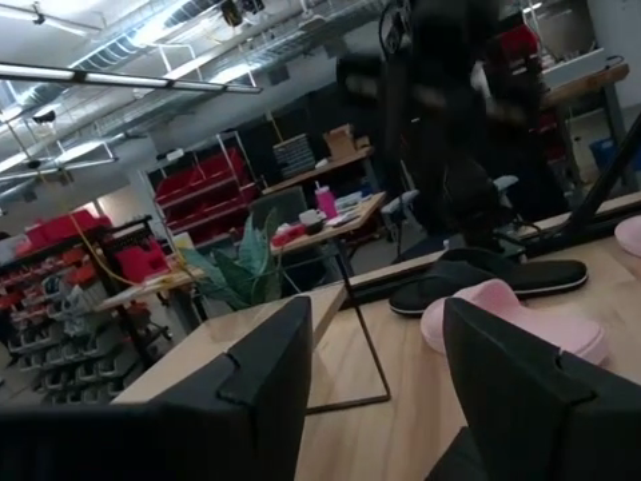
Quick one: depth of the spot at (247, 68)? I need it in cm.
Roughly 511.0 centimeters.
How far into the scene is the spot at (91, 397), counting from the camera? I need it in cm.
Roughly 303.5 centimeters.
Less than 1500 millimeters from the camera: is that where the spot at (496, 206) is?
Yes.
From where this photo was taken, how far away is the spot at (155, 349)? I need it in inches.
Roughly 124.2 inches.
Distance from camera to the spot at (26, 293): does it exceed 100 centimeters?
Yes.
